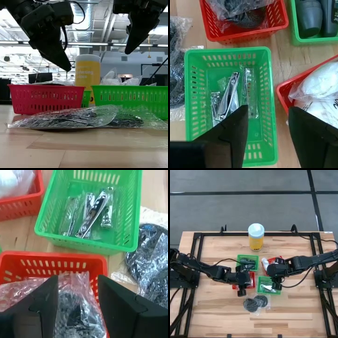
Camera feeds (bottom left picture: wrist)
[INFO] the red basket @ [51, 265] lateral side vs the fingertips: left
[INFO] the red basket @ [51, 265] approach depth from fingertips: 6.0 centimeters
